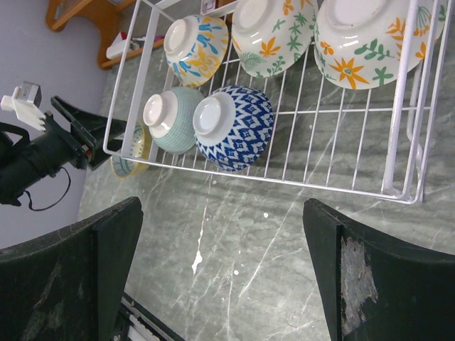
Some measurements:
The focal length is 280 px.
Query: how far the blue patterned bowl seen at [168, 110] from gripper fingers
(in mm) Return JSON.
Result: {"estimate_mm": 291}
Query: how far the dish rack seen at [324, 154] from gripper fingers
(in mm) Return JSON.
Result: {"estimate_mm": 226}
